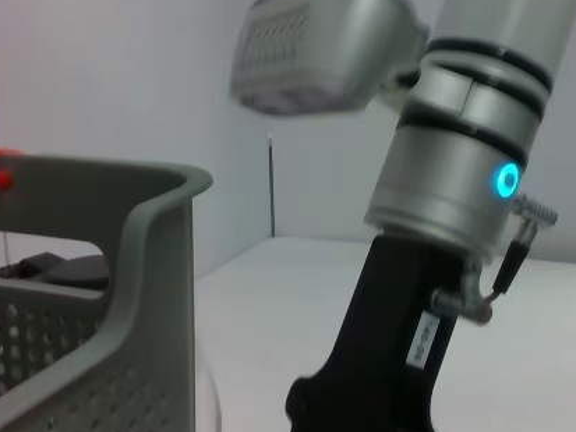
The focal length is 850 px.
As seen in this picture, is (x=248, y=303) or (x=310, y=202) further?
(x=310, y=202)

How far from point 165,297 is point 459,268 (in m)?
0.117

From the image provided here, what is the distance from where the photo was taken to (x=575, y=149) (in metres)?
0.812

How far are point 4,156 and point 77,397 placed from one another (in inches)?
6.64

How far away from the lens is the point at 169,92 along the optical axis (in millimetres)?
747

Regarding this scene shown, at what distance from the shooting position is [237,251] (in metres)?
0.876

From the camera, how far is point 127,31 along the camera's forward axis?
2.260 feet

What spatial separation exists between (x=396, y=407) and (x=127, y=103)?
1.419 ft

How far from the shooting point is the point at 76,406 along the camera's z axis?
0.873ft

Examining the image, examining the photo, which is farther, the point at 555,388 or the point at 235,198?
the point at 235,198

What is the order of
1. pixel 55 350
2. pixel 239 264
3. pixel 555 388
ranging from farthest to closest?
pixel 239 264, pixel 555 388, pixel 55 350

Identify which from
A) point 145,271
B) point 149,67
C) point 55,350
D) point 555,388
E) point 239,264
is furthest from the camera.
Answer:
point 239,264

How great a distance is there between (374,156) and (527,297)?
24.2cm

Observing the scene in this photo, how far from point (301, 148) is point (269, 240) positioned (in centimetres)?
10.5

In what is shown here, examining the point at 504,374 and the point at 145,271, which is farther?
the point at 504,374

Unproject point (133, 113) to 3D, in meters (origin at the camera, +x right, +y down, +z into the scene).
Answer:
(-0.127, -0.084, 0.702)

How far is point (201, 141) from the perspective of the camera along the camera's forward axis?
31.50 inches

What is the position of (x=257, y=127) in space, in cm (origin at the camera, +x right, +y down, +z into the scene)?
(-3.3, -9.4, 89.8)

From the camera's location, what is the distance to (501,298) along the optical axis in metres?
0.715

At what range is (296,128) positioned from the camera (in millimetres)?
909

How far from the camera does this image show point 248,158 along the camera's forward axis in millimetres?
887

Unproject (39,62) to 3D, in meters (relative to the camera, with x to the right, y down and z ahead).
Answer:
(-0.172, -0.108, 0.601)

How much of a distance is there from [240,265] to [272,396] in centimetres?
28.7
